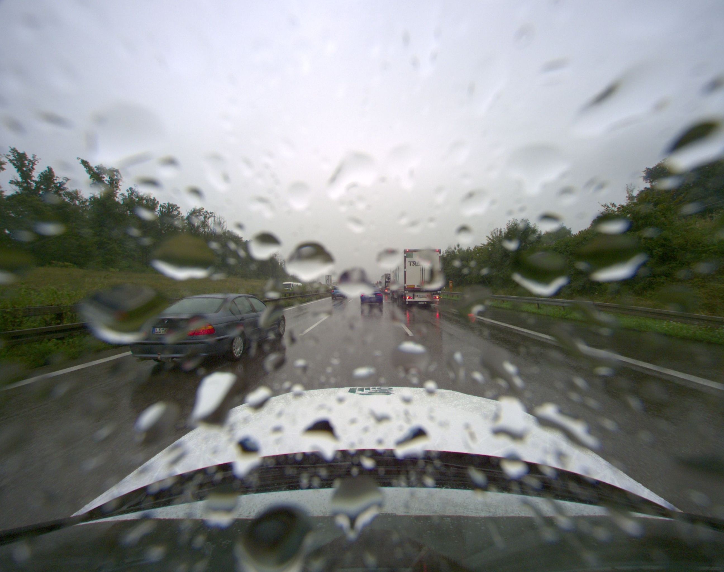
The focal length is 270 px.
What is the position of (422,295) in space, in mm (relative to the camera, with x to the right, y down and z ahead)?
(3863, 768, 19008)

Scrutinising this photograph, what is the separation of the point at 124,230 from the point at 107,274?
1402 inches

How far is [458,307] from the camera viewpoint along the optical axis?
18436 mm

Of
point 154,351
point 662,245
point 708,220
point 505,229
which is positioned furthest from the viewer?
point 505,229

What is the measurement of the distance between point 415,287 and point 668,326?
40.2 ft

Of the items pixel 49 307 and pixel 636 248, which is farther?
pixel 636 248

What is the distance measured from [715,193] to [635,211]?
274ft

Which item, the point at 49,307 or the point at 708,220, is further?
the point at 708,220

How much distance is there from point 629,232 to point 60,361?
22.1 m

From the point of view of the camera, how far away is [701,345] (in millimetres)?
7178

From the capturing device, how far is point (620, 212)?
1486 centimetres

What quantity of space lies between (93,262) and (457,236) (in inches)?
2278

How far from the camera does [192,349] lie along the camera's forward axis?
459 centimetres

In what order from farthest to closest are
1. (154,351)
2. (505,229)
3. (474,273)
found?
(474,273) → (505,229) → (154,351)

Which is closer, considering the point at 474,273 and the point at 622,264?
the point at 622,264

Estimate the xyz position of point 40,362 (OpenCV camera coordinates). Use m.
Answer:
(-6.68, 1.58, 5.54)

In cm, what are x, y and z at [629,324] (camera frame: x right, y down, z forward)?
(890, 136, 918)

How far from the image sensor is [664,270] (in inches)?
487

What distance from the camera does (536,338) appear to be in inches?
303

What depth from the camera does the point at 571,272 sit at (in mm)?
17210

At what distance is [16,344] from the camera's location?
215 inches

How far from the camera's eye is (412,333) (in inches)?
330

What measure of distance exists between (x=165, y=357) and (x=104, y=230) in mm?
68869
